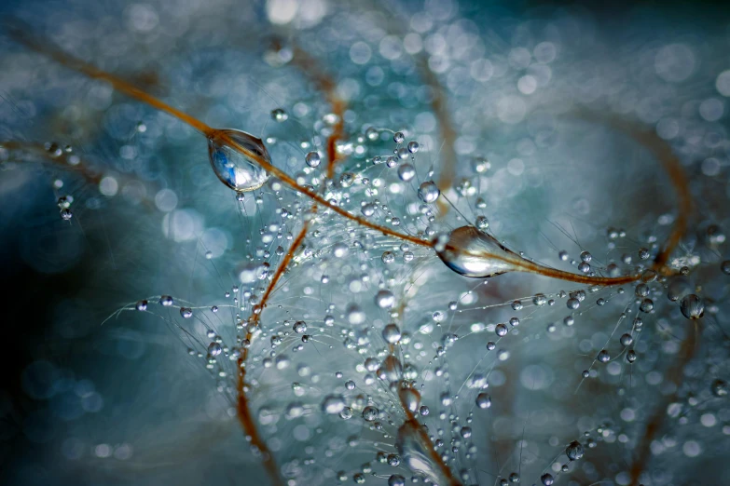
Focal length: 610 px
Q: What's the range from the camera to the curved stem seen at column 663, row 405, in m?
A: 0.024 metres
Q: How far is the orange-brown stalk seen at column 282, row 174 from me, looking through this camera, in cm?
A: 2.2 centimetres
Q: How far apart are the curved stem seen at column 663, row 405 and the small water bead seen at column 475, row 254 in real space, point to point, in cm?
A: 1.0 centimetres
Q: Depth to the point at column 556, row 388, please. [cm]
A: 2.5 centimetres
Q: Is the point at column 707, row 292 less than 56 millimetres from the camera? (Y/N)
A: Y
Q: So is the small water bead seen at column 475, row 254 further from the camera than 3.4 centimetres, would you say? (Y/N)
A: N
